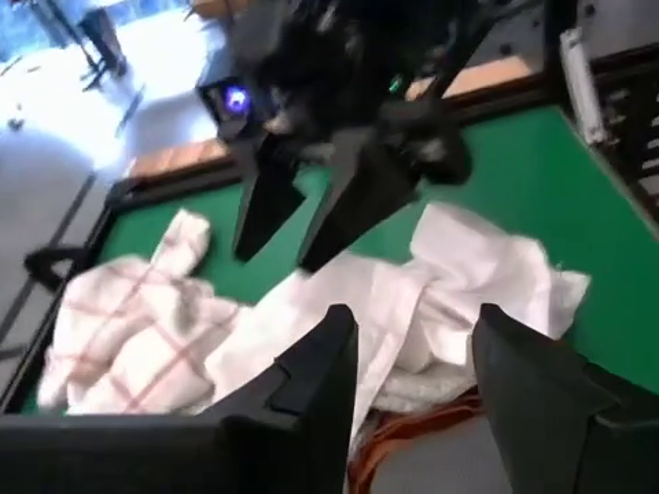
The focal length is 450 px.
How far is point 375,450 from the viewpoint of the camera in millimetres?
329

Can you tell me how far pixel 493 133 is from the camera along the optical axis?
0.643m

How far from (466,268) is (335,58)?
179 millimetres

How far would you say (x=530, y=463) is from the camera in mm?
71

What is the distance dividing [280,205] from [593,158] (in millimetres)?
453

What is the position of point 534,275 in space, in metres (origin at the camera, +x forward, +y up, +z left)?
(0.312, -0.020, -0.150)

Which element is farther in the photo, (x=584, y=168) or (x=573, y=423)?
(x=584, y=168)

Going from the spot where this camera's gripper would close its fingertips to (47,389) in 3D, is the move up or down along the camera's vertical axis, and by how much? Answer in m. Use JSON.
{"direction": "down", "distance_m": 0.135}

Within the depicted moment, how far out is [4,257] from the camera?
2538mm

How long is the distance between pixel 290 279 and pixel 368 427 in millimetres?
131

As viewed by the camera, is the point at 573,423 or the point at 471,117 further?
the point at 471,117

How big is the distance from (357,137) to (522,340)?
173 mm

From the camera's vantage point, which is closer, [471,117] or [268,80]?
[268,80]

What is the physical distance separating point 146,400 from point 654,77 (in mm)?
761

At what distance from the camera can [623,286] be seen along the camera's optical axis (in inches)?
15.99

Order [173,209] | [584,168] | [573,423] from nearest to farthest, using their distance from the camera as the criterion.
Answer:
1. [573,423]
2. [584,168]
3. [173,209]

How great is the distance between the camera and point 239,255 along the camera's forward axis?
280 mm

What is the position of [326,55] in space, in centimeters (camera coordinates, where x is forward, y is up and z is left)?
(24.4, 10.4, 0.1)

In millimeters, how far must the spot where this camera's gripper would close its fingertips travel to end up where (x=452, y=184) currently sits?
160

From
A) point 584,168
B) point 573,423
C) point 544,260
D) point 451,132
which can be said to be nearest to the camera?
point 573,423

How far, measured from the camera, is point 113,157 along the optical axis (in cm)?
304.9

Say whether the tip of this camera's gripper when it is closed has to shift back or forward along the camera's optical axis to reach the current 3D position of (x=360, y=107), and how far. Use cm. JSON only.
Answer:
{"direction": "forward", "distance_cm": 15.4}

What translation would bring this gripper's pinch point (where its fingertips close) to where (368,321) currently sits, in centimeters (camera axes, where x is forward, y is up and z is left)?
(23.5, -3.8, -1.0)

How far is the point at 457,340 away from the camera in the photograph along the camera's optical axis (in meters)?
0.308

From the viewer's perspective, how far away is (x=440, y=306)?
0.328 metres

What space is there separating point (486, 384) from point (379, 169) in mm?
166

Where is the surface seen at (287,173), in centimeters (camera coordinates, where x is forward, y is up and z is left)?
(31.2, 5.1, 2.8)
